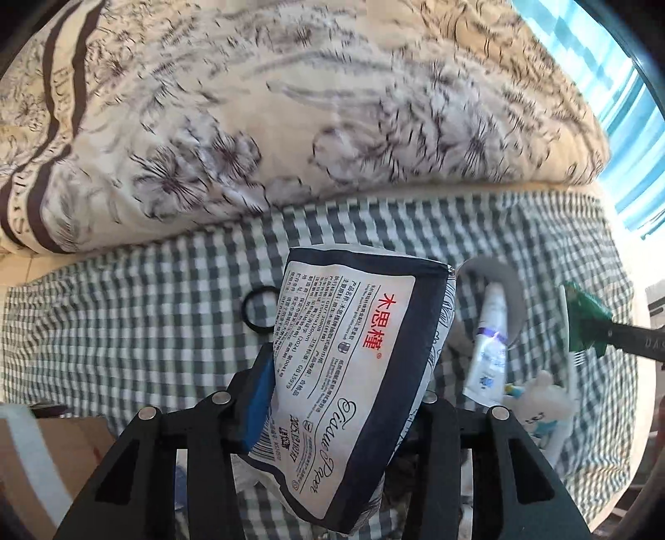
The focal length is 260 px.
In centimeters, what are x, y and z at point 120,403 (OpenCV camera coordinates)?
(-18.0, 10.5, 15.5)

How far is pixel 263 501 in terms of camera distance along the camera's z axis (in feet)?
0.450

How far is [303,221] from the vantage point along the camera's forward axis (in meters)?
0.201

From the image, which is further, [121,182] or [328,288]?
[121,182]

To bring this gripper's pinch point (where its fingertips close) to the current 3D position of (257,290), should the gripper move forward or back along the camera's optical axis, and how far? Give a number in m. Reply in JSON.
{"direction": "forward", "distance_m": 0.059}

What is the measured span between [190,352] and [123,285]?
100 millimetres

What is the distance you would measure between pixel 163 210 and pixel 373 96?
0.612 ft

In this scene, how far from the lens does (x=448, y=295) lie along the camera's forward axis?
0.074 meters

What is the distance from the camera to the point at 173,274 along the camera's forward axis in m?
0.192

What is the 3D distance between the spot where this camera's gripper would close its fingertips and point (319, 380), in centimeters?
4.5

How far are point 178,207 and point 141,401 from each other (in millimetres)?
163

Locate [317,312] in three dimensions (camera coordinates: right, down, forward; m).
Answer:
(-0.002, 0.010, 0.095)

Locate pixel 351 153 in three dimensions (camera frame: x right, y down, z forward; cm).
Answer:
(2.1, -9.9, 17.4)

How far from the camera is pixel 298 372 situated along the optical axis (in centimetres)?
9.2

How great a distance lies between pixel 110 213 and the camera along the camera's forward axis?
0.509ft

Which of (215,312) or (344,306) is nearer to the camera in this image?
(344,306)

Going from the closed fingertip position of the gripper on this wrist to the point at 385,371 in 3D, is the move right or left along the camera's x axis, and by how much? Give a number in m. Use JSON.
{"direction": "right", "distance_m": 0.019}

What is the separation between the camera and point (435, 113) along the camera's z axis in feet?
0.531

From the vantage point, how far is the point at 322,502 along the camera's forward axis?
0.229 ft

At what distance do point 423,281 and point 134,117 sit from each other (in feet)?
0.954

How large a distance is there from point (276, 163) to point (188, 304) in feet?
0.421

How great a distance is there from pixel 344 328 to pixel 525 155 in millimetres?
278

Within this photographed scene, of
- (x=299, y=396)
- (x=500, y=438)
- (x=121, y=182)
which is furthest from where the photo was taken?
(x=121, y=182)

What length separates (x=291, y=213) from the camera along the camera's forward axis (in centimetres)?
20.1

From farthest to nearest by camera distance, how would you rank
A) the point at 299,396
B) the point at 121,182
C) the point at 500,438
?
the point at 121,182, the point at 299,396, the point at 500,438

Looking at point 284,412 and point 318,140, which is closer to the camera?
point 284,412

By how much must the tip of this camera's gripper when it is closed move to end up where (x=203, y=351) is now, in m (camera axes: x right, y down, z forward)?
(-0.091, 0.015, 0.044)
